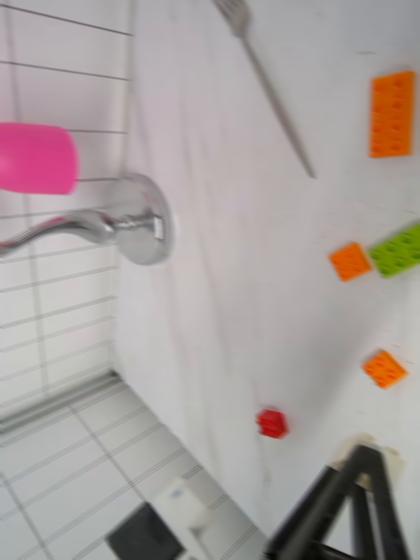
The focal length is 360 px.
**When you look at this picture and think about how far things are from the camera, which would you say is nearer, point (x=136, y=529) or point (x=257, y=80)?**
point (x=136, y=529)

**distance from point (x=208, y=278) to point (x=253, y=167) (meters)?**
0.182 metres

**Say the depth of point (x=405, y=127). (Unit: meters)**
0.292 metres

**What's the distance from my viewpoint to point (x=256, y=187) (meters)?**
0.437 metres

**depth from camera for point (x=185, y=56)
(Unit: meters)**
0.466 metres

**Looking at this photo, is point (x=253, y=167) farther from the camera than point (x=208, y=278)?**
no

